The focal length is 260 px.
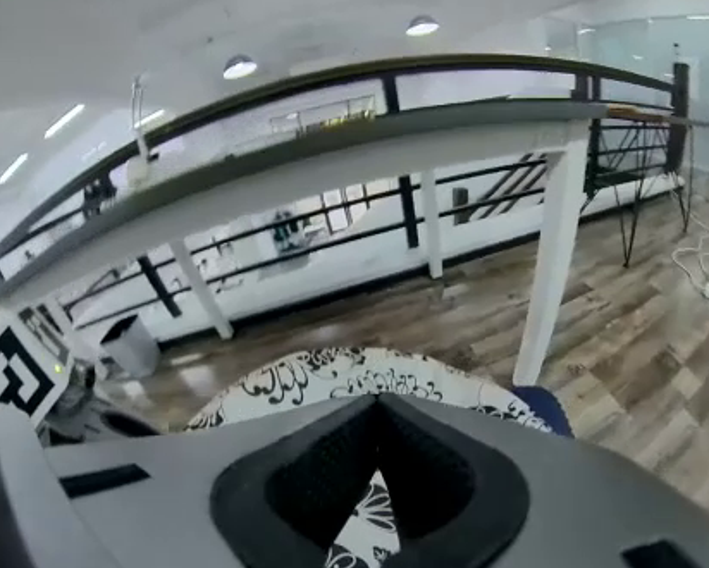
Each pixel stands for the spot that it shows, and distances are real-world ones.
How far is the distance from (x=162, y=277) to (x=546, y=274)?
5.558 ft

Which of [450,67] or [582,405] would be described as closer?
[582,405]

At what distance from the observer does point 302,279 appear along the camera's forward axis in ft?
4.541

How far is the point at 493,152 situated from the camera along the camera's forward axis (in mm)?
309

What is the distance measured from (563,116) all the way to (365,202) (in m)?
1.028

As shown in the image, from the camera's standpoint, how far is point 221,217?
312mm

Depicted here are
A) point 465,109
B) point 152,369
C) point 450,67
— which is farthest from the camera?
point 152,369

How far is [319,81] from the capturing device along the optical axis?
34.99 inches

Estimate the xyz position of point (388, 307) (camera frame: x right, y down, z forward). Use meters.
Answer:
(0.155, 0.109, 1.194)

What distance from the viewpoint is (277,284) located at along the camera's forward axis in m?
1.392

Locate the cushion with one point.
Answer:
[339, 382]

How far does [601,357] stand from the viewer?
0.650 meters

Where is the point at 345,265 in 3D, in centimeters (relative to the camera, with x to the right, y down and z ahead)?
(-5.1, -9.6, 138.6)

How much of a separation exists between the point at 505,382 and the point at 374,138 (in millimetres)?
811

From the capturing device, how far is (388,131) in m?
0.266

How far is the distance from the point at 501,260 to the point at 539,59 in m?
1.137

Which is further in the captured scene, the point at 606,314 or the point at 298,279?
the point at 298,279

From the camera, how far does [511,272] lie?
1.146 meters
